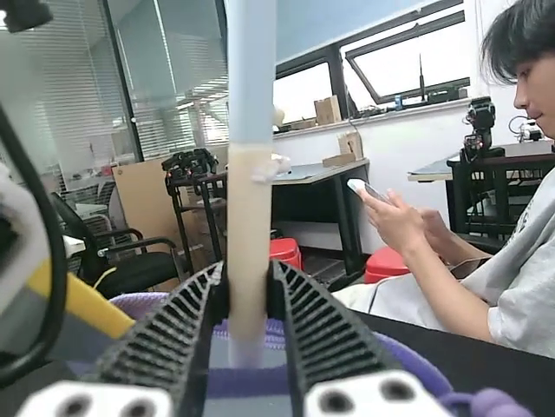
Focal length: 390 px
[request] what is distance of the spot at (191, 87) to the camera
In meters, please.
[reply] The camera is 3.273 meters from the spot at (191, 87).
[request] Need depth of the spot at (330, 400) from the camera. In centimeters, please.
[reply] The spot at (330, 400) sits about 7.5 centimeters away.
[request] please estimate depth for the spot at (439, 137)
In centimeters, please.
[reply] The spot at (439, 137) sits about 216.1 centimeters away.
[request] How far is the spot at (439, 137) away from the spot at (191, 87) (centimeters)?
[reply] Estimated: 203.3 centimeters.
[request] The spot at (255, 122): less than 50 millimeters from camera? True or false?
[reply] false
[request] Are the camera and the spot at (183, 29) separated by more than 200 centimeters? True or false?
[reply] true
